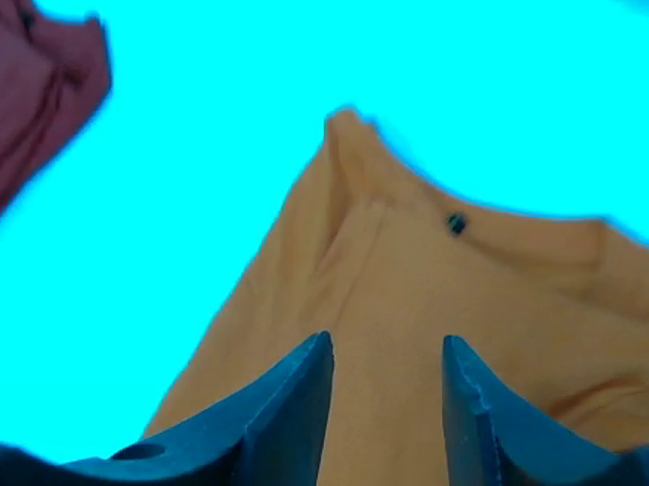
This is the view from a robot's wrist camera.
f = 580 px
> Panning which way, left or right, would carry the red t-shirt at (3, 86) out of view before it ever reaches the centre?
Right.
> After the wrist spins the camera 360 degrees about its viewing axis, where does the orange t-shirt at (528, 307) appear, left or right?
Right.
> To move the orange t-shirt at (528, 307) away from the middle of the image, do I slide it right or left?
Right.
